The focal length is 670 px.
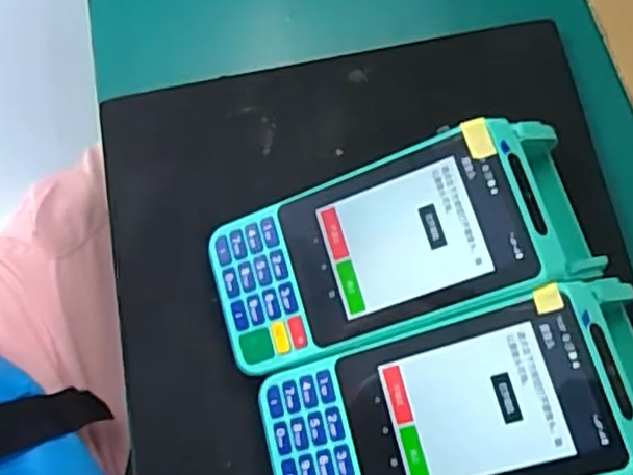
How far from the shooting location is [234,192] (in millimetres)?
345

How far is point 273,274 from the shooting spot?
12.08 inches

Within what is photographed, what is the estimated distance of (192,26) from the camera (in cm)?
69.2

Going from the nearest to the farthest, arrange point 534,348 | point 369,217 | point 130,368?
point 534,348
point 369,217
point 130,368

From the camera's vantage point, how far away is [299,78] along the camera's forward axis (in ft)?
1.190

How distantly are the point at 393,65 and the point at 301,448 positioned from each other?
8.07 inches

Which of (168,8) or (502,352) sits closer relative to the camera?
(502,352)

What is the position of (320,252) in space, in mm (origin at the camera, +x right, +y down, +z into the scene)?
(2, 7, 304)

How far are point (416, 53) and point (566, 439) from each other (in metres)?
0.212

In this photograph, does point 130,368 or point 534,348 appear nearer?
point 534,348

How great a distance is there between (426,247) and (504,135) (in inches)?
2.28

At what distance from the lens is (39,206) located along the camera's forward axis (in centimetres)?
59.1

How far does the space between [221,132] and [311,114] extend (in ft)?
0.163

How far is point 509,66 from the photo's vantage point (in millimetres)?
354

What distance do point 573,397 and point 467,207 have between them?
8.6 cm

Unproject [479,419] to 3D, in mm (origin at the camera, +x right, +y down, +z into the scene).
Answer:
(66, 73, 268)

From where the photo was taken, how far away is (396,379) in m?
0.283

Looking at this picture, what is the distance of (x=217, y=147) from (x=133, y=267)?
7.6 centimetres

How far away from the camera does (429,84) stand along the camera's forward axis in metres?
0.358

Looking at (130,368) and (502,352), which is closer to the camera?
(502,352)

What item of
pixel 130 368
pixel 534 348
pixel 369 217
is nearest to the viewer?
pixel 534 348

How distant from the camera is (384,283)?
0.290 m

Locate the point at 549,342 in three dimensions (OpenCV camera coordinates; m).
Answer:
(0.092, 0.041, 0.264)
